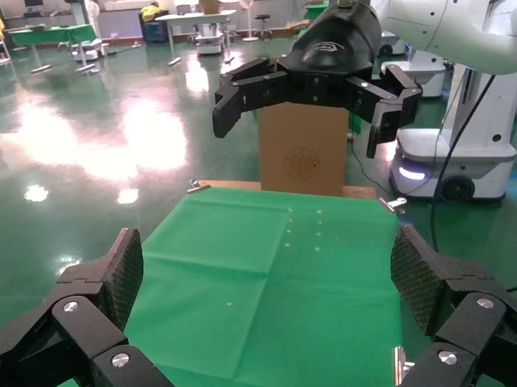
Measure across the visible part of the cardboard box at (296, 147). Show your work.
Physical span ≈ 43.1 cm
Opposite edges: (260, 145), (346, 151)
Span in the image = √((346 - 260)² + (151 - 145)²) = 86 px
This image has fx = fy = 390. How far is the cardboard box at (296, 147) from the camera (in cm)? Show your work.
Distance = focal length · physical span / span in the image = 390 · 43.1 / 86 = 195.5 cm
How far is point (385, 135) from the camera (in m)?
0.27
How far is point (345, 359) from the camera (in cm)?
65.6
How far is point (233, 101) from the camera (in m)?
0.29
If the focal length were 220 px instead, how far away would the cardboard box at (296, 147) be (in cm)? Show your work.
Distance = focal length · physical span / span in the image = 220 · 43.1 / 86 = 110.3 cm
